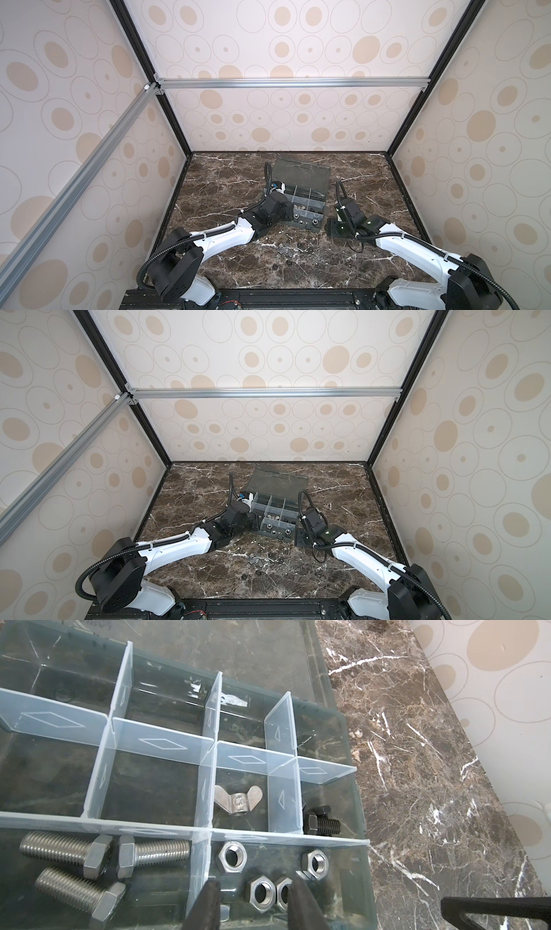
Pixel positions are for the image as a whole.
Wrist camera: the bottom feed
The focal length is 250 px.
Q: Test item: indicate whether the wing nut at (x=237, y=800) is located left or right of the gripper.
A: left
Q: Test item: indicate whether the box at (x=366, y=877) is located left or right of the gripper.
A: right
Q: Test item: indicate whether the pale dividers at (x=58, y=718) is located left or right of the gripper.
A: left
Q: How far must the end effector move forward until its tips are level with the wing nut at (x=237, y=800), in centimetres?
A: around 11.8 centimetres
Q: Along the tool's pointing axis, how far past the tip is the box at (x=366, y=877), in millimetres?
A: around 84 millimetres
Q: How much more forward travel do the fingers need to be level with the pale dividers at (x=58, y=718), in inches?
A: around 3.9 inches
